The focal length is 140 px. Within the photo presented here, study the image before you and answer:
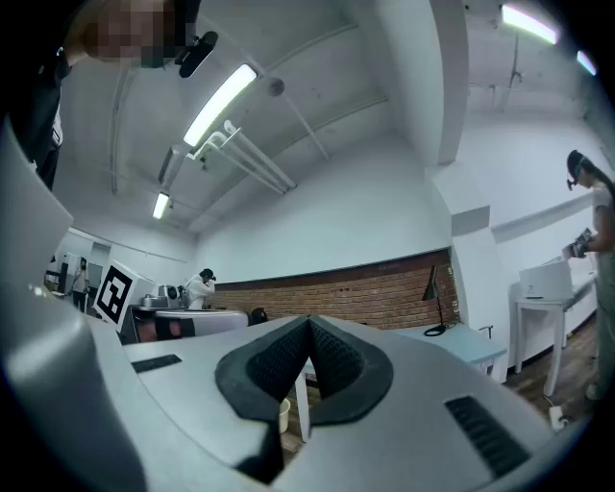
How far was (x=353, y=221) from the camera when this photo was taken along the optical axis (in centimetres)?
154.0

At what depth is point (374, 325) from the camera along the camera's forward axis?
1.261m

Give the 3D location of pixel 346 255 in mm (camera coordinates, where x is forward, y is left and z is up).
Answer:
(1483, -380, -110)

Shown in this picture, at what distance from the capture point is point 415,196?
1246mm

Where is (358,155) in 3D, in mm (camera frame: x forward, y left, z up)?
(1733, -663, 1213)

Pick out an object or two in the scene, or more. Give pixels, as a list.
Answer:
- trash bin (283,415)

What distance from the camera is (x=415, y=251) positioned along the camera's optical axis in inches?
45.02

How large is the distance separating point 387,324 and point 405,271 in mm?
541

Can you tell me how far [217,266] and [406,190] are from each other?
354.1 centimetres

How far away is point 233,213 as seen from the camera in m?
3.027

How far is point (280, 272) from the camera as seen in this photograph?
6.167ft

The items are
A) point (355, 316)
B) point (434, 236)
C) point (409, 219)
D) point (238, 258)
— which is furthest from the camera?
point (238, 258)

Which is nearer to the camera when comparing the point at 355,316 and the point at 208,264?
the point at 355,316

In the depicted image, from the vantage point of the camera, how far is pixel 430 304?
3.458 feet

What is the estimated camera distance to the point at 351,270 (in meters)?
1.547

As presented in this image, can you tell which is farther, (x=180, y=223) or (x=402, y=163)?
(x=180, y=223)

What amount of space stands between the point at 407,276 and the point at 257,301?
209.4cm

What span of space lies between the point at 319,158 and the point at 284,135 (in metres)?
0.625
